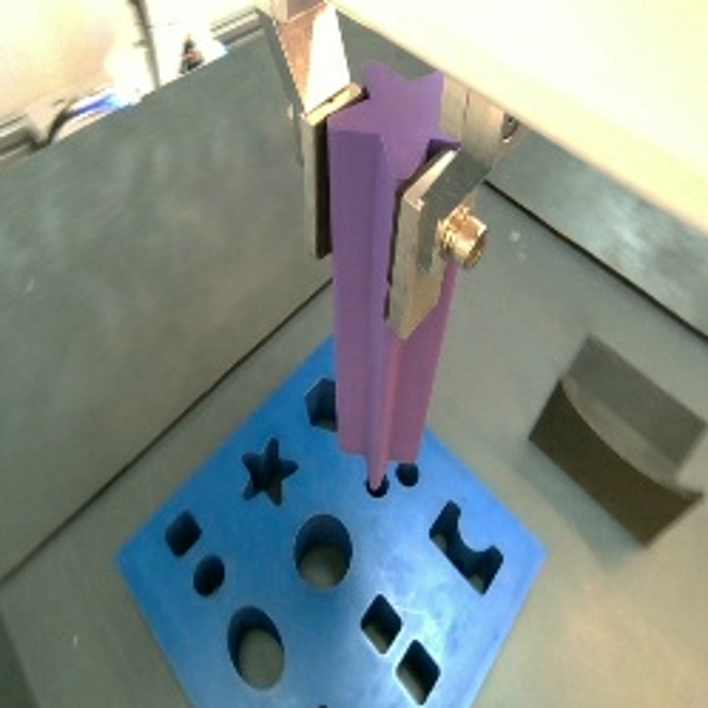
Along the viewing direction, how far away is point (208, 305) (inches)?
17.4
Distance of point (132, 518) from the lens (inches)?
15.2
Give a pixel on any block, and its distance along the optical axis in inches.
(501, 590), 12.8 inches
